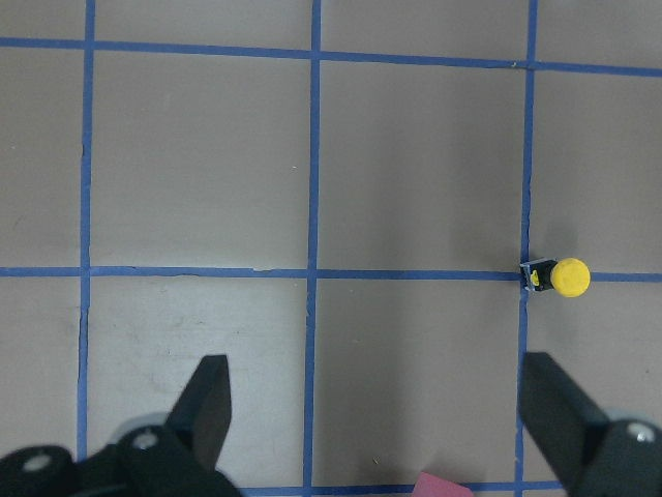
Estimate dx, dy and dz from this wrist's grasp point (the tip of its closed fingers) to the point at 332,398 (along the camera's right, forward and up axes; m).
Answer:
(-0.019, 0.371, -0.127)

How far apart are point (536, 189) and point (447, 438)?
29.6 centimetres

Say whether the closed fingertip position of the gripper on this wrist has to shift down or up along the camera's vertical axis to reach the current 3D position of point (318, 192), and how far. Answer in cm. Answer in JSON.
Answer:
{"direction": "up", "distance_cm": 9.9}

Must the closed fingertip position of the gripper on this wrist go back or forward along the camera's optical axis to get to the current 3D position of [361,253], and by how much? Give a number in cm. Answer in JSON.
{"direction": "forward", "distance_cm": 37.1}

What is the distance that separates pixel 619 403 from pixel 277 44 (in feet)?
1.831

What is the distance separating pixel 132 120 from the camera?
509mm

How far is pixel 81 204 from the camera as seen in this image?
506mm

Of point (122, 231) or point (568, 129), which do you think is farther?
point (568, 129)

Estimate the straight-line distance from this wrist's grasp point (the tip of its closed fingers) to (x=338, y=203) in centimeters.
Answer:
37.9

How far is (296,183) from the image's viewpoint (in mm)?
524

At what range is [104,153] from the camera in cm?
50.7

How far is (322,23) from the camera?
1.717ft

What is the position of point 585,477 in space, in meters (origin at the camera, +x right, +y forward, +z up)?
(0.042, 0.082, -0.039)

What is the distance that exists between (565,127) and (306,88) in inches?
11.58

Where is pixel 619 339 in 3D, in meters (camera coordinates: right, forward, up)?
(0.322, 0.556, -0.106)

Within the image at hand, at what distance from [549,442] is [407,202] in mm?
422

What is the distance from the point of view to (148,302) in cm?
51.3

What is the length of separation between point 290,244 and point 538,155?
0.296 m

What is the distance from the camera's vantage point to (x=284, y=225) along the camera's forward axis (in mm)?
524

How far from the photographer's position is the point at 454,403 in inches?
21.28

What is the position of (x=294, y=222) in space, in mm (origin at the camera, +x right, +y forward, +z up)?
(-49, 524, 27)

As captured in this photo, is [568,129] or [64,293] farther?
[568,129]

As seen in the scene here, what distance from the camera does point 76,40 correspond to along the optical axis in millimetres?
503

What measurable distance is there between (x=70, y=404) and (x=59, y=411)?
1.4 centimetres

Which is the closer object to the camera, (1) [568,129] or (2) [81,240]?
(2) [81,240]
